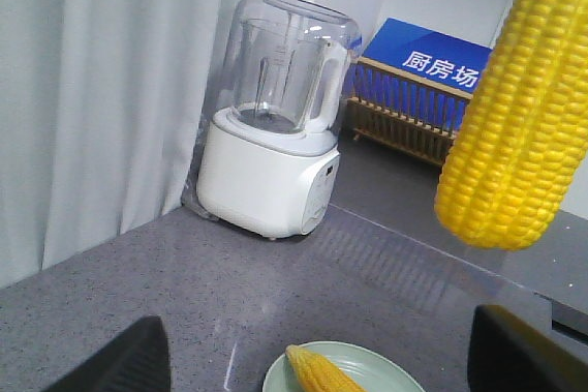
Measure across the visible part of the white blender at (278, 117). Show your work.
Physical size ≈ 21.2 cm
Endpoints: (218, 104), (338, 130)
Apparent size = √((338 - 218)² + (130 - 104)²) = 123 px
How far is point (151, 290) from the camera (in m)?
0.67
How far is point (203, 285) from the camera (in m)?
0.70
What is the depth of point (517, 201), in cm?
17.8
